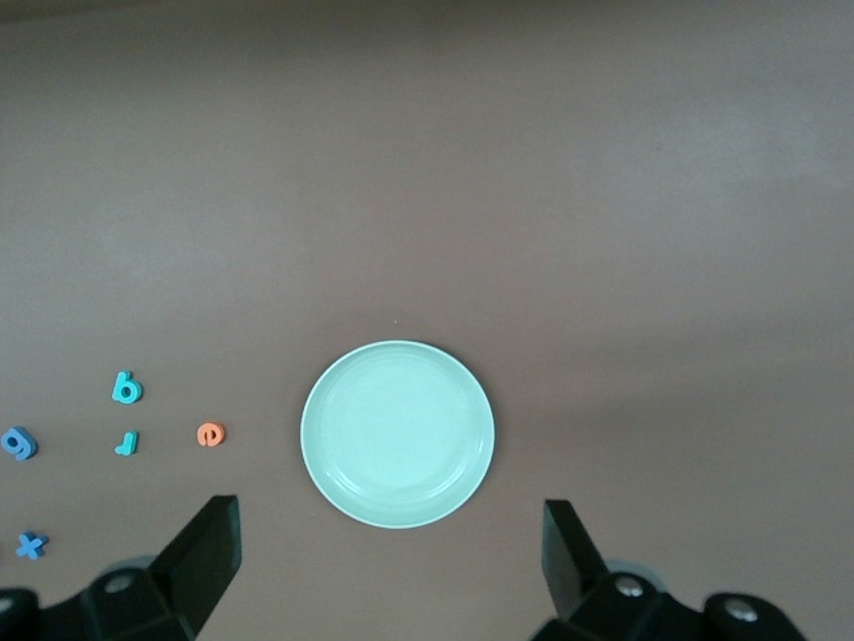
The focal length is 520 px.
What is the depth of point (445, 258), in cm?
53.6
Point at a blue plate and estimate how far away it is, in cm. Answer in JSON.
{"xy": [398, 426], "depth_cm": 55.0}
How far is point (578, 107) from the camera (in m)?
0.523
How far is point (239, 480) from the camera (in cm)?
55.7
